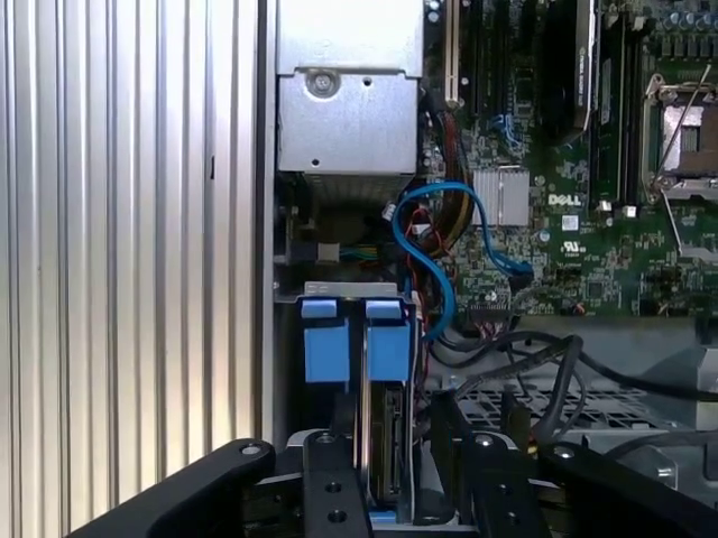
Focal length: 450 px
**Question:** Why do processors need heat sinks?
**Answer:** Heat sinks draw heat away from processors so they don't overheat.

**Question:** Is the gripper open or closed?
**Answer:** Partly open

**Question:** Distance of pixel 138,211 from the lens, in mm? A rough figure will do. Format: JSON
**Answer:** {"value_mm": 360}

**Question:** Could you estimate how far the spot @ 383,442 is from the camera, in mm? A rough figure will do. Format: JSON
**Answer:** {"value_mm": 220}

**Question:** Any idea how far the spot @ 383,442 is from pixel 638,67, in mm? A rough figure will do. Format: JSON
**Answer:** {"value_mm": 341}

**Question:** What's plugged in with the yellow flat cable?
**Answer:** The flat cable curving beside the metal box is blue, not yellow, and I can't tell for sure what it connects.

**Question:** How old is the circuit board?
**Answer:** The photo can't show how old the board is.

